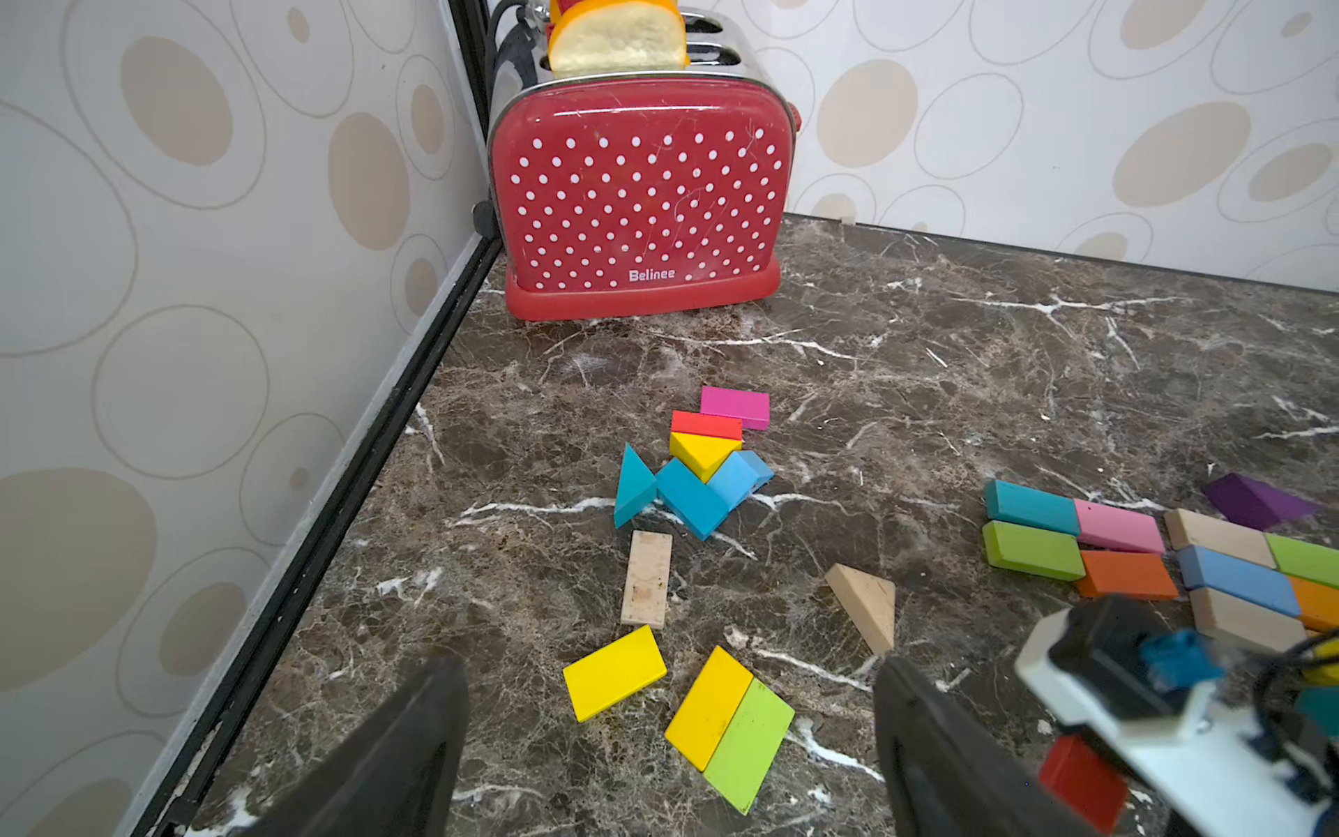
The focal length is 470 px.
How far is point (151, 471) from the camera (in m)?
0.283
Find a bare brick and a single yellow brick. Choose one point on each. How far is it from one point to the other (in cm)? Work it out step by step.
Bare brick: pixel (647, 577), depth ≈ 32.9 cm
Single yellow brick: pixel (614, 672), depth ≈ 29.7 cm
Difference in the image plane ≈ 5.0 cm
Depth difference = 32.9 − 29.7 = 3.2 cm
Straight-line distance = √(difference in the image plane² + depth difference²) = √(5.0² + 3.2²) = 5.9 cm
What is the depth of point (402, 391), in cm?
47.8
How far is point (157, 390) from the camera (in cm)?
28.0
